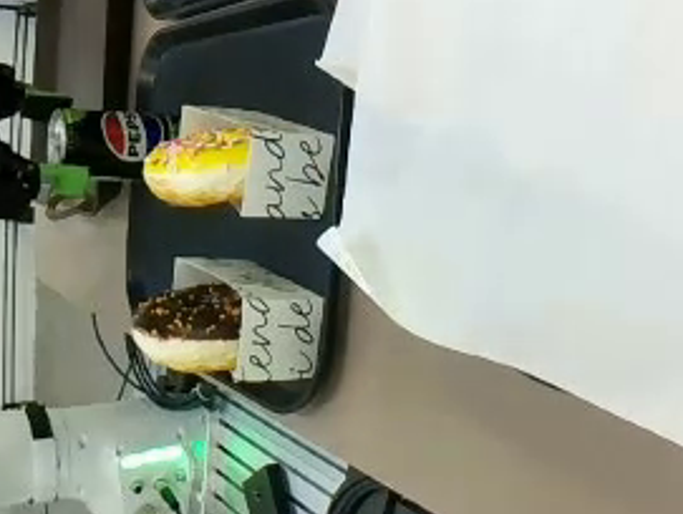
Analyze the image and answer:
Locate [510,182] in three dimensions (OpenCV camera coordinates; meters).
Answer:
(0.074, -0.033, 0.392)

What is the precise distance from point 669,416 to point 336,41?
9.64 inches

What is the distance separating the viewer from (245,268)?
23.41 inches

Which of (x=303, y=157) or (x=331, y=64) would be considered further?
(x=303, y=157)

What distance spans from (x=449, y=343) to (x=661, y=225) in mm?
108

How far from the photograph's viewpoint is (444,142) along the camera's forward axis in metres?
0.417

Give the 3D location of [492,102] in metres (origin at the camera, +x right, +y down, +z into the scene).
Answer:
(0.066, -0.068, 0.391)

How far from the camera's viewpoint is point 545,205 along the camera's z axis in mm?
376

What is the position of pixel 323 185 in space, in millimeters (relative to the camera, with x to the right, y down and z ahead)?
(-10, -42, 527)

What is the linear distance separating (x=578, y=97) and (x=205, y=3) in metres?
0.402

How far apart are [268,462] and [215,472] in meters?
0.134

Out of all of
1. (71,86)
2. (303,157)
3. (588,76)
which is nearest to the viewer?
(588,76)

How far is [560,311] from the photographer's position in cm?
36.0

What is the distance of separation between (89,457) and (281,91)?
575 millimetres

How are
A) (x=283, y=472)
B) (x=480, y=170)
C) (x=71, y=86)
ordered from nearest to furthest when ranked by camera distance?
1. (x=480, y=170)
2. (x=283, y=472)
3. (x=71, y=86)

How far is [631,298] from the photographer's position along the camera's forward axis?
0.335 meters

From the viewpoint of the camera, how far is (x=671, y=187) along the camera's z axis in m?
0.328

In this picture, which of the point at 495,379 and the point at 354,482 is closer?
the point at 495,379

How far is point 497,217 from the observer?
1.299 feet

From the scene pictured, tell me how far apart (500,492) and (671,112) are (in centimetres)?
19.3

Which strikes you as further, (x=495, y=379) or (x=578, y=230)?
(x=495, y=379)

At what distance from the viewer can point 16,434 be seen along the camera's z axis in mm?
956

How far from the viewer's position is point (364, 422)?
0.511m
